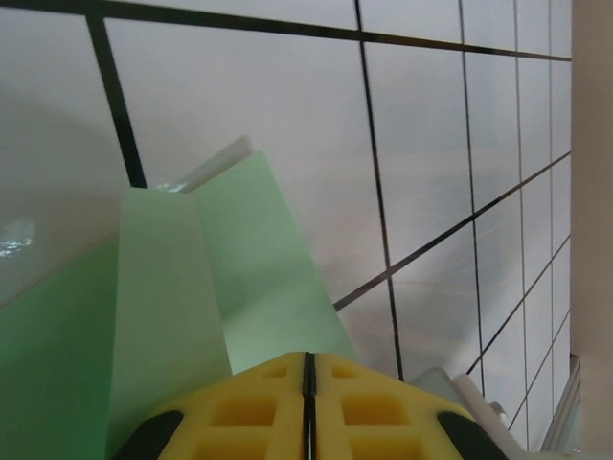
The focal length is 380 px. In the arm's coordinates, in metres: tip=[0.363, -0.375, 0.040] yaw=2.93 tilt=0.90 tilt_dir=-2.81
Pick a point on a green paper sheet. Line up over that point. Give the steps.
Green paper sheet: at (56, 330)
Spot straight below the gripper: (237, 342)
Gap right in the picture ≈ -0.047 m
Gap up in the picture ≈ 0.013 m
Picture right, in the arm's axes = (cos(yaw), sin(yaw)) = (cos(2.93), sin(2.93)) = (-0.978, 0.210)
Picture up, in the arm's axes = (-sin(yaw), cos(yaw)) = (-0.210, -0.978)
Move = gap right * picture right + gap up * picture up = -0.047 * (-0.978, 0.210) + 0.013 * (-0.210, -0.978) = (0.043, -0.023) m
Target = tip + move = (0.363, -0.375) + (0.043, -0.023) = (0.406, -0.398) m
Length of the move = sqrt(0.043^2 + (-0.023)^2) = 0.049 m
Lined up before moving (within 0.02 m)? 0.049 >= 0.02, so no
